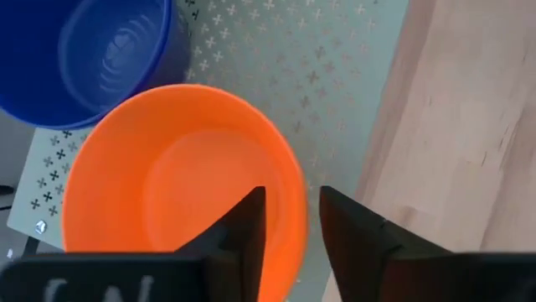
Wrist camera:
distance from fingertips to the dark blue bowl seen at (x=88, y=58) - 18 centimetres
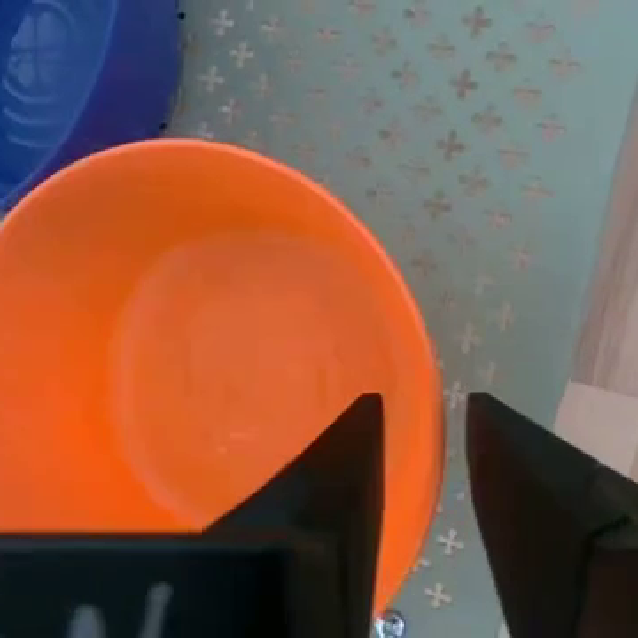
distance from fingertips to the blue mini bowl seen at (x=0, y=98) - 17 centimetres
